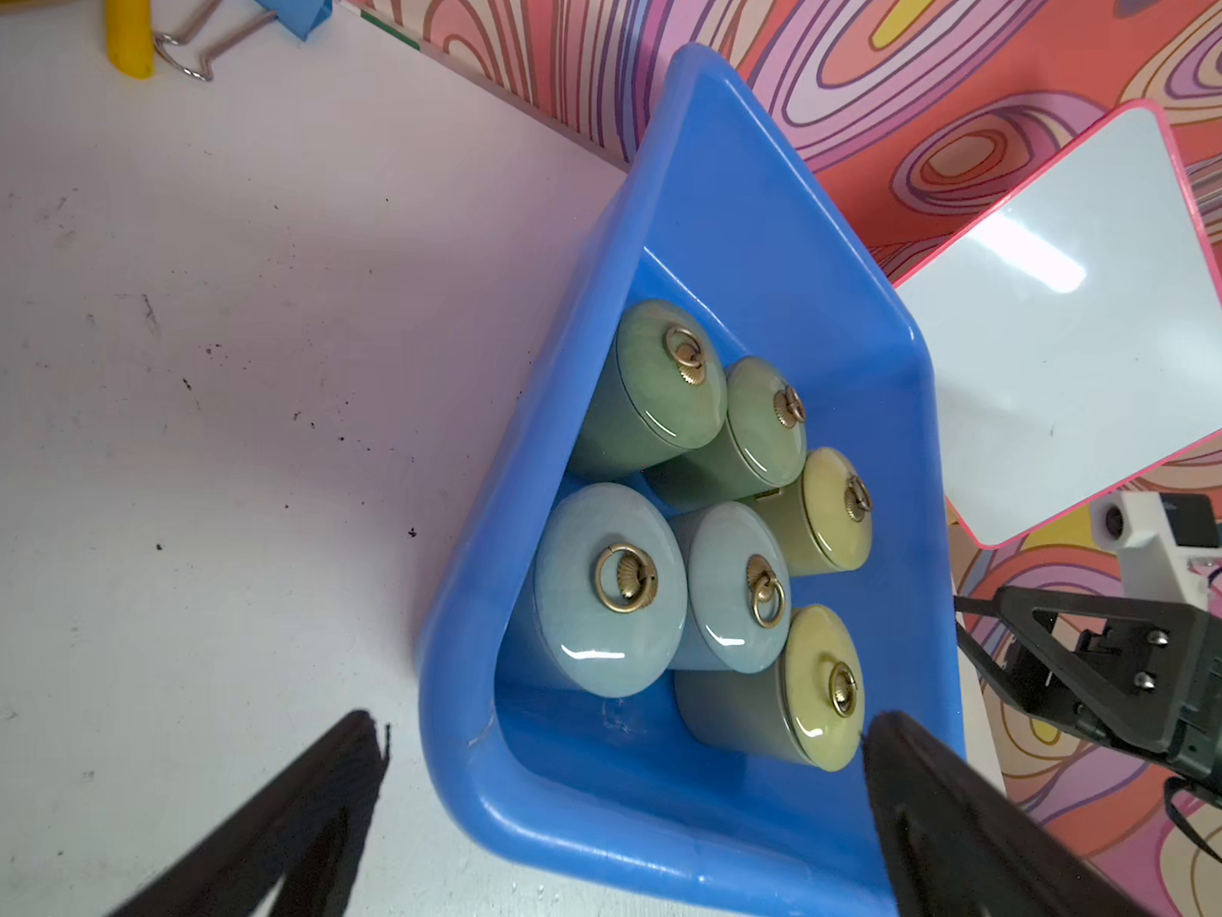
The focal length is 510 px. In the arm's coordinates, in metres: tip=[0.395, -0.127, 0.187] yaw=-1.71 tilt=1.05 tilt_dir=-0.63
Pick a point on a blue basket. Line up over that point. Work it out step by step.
Blue basket: pixel (667, 829)
Where the gripper would land: (500, 726)
Offset right in the image ≈ 0.061 m
Offset up in the image ≈ -0.029 m
Image right, in the arm's axes = (cos(yaw), sin(yaw)) = (cos(-1.71), sin(-1.71)) = (-0.139, -0.990)
Image up, in the arm's axes = (-sin(yaw), cos(yaw)) = (0.990, -0.139)
Move = offset right * image right + offset up * image up = 0.061 * (-0.139, -0.990) + (-0.029) * (0.990, -0.139) = (-0.037, -0.056) m
New position = tip + move = (0.395, -0.127) + (-0.037, -0.056) = (0.358, -0.183) m
Length of the move = sqrt((-0.037)^2 + (-0.056)^2) = 0.067 m
Lined up before the move (within 0.02 m)? 0.067 >= 0.02, so no
